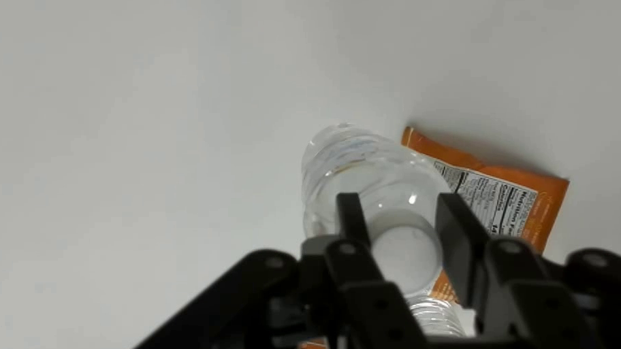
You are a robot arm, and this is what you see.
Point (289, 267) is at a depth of 5 inches.
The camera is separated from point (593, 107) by 17 inches.
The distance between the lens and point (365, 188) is 7 inches.
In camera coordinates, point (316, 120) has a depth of 17 inches.
